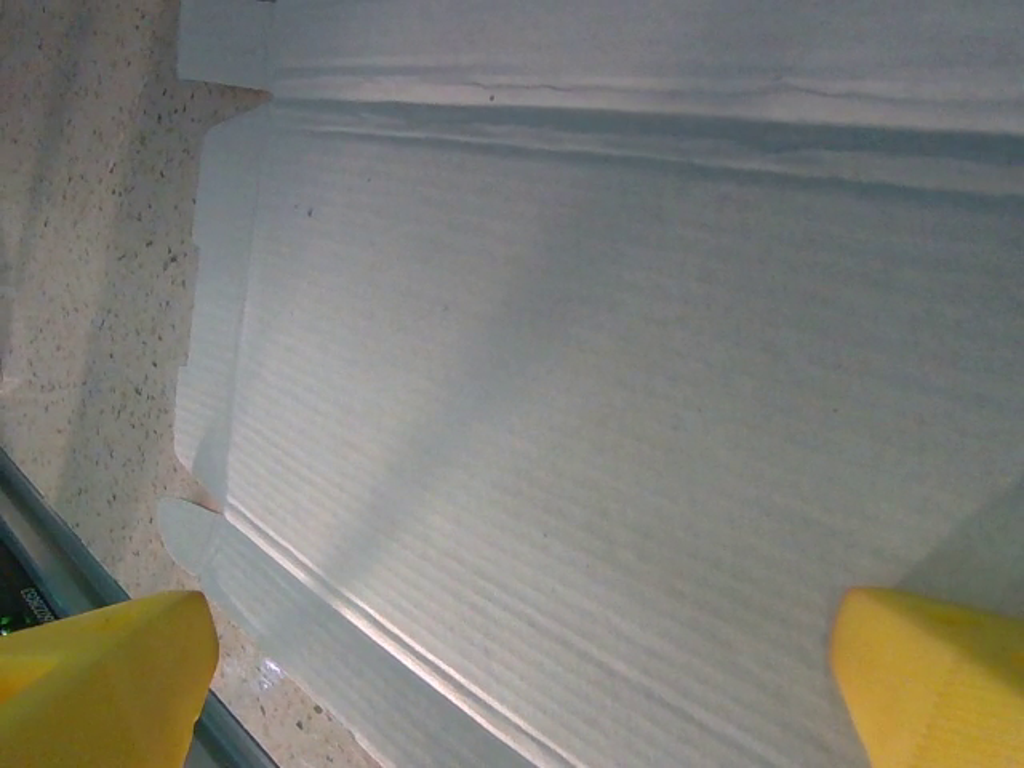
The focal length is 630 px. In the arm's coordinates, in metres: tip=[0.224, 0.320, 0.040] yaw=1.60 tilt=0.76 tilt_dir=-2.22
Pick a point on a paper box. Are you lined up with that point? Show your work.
Paper box: pixel (560, 400)
Spot straight below the gripper: (623, 571)
Error right in the picture ≈ -0.013 m
Error up in the picture ≈ 0.032 m
Picture right, in the arm's axes = (cos(yaw), sin(yaw)) = (cos(1.60), sin(1.60)) = (-0.029, 1.000)
Picture up, in the arm's axes = (-sin(yaw), cos(yaw)) = (-1.000, -0.029)
Move = error right * picture right + error up * picture up = -0.013 * (-0.029, 1.000) + 0.032 * (-1.000, -0.029) = (-0.032, -0.014) m
Target = tip + move = (0.224, 0.320) + (-0.032, -0.014) = (0.192, 0.306) m
Length of the move = sqrt((-0.032)^2 + (-0.014)^2) = 0.035 m
Lined up (within 0.02 m)? 0.035 >= 0.02, so no
